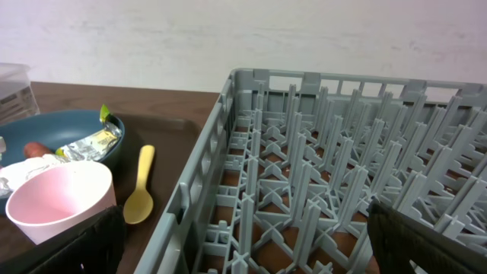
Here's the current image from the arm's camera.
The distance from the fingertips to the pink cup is 0.227 meters.
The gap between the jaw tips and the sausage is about 0.382 meters.
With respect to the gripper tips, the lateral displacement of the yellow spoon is 0.122 meters to the left.
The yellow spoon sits 0.294 meters from the camera.
